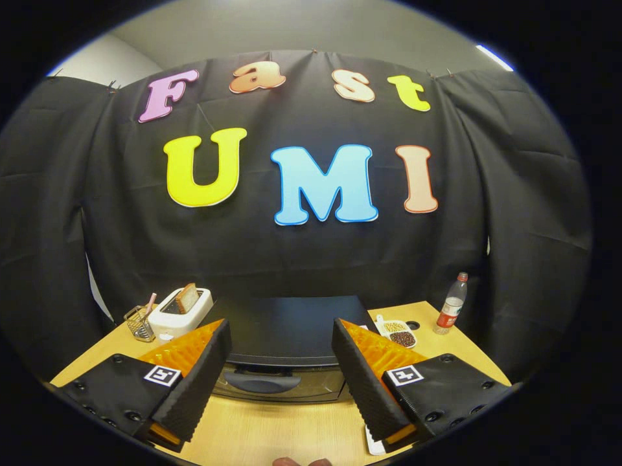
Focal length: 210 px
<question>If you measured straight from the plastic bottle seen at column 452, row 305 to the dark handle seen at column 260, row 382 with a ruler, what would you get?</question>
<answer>544 mm.</answer>
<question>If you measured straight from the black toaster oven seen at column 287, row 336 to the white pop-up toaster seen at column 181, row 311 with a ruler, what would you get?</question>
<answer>290 mm.</answer>
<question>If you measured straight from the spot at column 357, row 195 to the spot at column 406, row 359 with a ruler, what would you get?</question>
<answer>648 mm.</answer>
